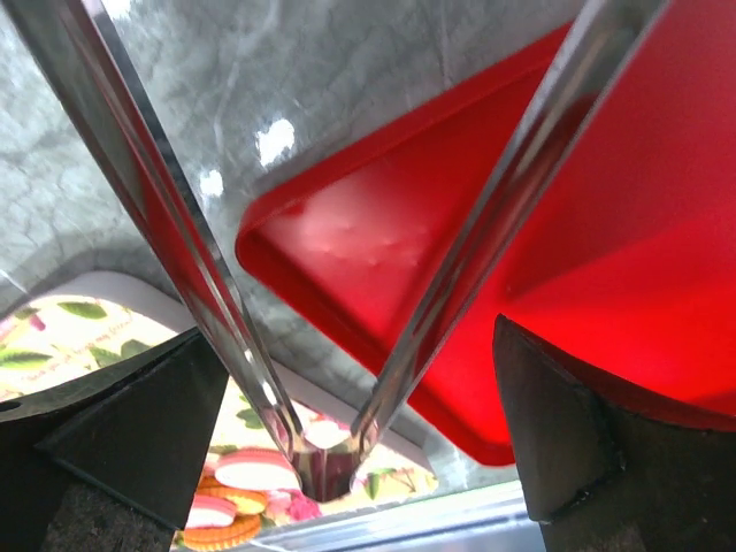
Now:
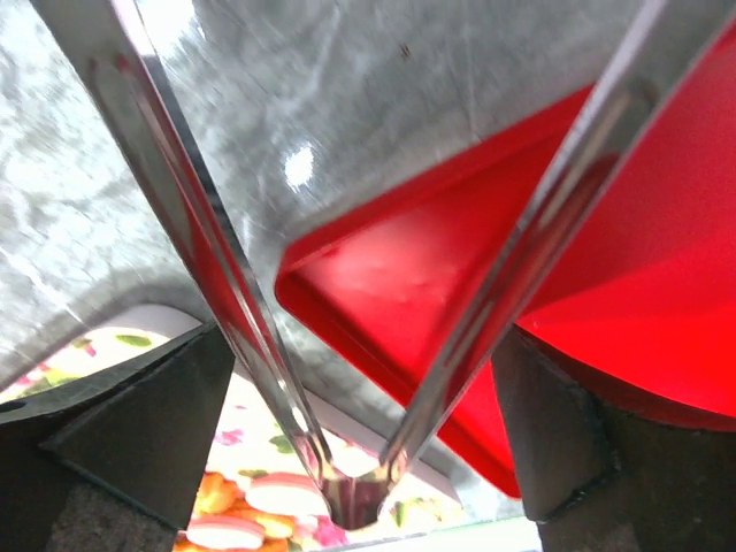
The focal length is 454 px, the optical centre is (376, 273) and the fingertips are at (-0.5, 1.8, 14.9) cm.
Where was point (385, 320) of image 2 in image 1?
[355, 284]
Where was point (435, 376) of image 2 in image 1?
[405, 344]
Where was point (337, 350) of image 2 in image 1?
[306, 318]
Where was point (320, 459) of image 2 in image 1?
[290, 432]
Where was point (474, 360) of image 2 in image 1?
[443, 328]
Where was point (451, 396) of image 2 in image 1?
[420, 364]
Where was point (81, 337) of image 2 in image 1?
[24, 307]
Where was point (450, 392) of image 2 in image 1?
[419, 361]
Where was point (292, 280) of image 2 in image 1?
[255, 241]
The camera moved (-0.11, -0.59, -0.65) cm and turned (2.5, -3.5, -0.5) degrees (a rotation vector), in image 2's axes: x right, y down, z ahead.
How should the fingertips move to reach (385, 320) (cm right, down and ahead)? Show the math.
In image 1: (355, 284)
Lens distortion: small
Corrected for the turn = (355, 284) rotated by (-2.5, 3.5, 0.5) degrees = (383, 304)
Shift in y = 304 − 320 = -16 px
Pixels from centre = 304 − 273 = 31 px
Depth = (focal length × move down − pixels from centre × move ahead) / shift = (454 × (-0.59) − 31 × (-0.65)) / (-16) = (-267.86 − (-20.15)) / (-16) = -247.71 / (-16) = 15.5 cm
Right of the camera = (x − centre x) × depth / focal length = (385 − 376) × 15.5 / 454 = 0.3 cm
Down from the camera = (y − centre y) × depth / focal length = (320 − 273) × 15.5 / 454 = 1.6 cm
Offset = (right, down, depth) − fingertips = (0.3, 1.6, 15.5) − (-0.5, 1.8, 14.9) = (0.8, -0.2, 0.6) cm
Between the fingers? maybe
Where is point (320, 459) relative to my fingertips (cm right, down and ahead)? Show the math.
In image 1: (290, 432)
Lens distortion: small
Corrected for the turn = (290, 432) rotated by (-2.5, 3.5, 0.5) degrees = (316, 452)
Shift in y = 452 − 459 = -7 px, too small to triangulate
Depth ≈ 17.9 cm
Right of the camera = (x − centre x) × depth / focal length = (320 − 376) × 17.9 / 454 = -2.2 cm
Down from the camera = (y − centre y) × depth / focal length = (459 − 273) × 17.9 / 454 = 7.3 cm
Offset = (right, down, depth) − fingertips = (-2.2, 7.3, 17.9) − (-0.5, 1.8, 14.9) = (-1.7, 5.5, 3.0) cm
Between the fingers? no
